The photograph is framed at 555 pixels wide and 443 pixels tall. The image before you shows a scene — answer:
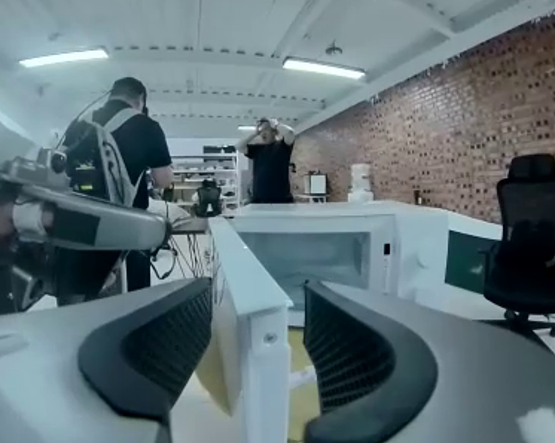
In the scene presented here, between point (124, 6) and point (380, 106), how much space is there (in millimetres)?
3693

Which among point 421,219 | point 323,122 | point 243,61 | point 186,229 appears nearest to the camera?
point 421,219

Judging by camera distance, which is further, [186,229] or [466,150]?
[466,150]

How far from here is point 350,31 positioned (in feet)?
6.931

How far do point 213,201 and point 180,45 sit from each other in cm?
300.5

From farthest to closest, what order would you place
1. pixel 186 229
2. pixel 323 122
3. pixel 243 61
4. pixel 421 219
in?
1. pixel 323 122
2. pixel 243 61
3. pixel 186 229
4. pixel 421 219

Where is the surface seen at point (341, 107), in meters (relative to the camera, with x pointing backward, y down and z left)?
(-3.941, -2.171, -1.288)

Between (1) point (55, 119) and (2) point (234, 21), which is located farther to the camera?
(1) point (55, 119)

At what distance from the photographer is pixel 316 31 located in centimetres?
213.2

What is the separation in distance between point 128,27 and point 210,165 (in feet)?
10.591

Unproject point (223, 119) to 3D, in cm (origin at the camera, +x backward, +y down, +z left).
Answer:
(-449.1, -222.8, 117.2)

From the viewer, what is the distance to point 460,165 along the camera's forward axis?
2.185 m

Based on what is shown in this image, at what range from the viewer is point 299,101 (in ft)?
14.010

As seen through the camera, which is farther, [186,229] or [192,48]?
[192,48]

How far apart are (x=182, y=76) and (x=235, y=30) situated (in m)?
1.430

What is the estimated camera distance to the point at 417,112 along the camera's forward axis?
2548 millimetres

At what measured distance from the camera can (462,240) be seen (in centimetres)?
181.1

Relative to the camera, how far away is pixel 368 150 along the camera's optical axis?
3577 millimetres

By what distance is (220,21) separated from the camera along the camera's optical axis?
1.833m

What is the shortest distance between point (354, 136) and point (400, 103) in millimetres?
1133

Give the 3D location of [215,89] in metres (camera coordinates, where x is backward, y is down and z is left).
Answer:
(-3.603, -2.434, 1.152)

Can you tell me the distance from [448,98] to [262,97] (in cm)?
326.7

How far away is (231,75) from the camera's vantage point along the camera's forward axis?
3082mm
